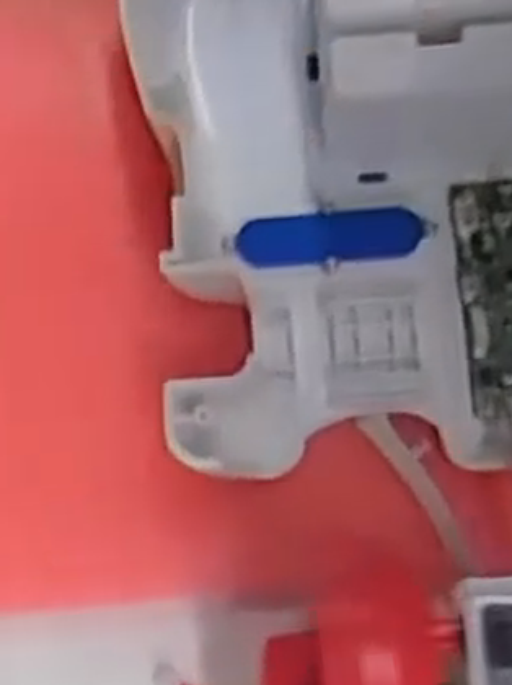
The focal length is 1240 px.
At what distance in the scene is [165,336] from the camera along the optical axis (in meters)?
0.371

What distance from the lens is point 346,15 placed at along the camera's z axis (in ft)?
1.103

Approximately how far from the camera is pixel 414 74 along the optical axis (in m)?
0.332

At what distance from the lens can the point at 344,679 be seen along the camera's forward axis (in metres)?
0.295

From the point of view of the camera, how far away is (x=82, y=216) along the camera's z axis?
371 mm

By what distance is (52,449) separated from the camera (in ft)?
1.198

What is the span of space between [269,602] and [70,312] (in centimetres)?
10.4

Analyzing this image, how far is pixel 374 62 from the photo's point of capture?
332mm

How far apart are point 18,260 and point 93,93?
5.5 centimetres

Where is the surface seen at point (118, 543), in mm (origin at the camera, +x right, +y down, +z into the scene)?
(-40, 59, 359)

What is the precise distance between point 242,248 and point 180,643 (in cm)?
11.6

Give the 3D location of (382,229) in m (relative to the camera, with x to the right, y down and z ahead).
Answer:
(0.037, -0.033, 0.366)

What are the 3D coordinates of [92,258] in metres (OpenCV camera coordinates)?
(-0.050, -0.025, 0.372)

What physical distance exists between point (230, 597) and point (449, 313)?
0.103m

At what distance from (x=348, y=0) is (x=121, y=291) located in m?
0.107

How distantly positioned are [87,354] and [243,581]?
81 millimetres

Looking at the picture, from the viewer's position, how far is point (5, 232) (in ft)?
1.215

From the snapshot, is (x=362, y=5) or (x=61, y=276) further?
(x=61, y=276)

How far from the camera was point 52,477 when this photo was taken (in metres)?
0.363

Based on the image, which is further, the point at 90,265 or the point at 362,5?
the point at 90,265
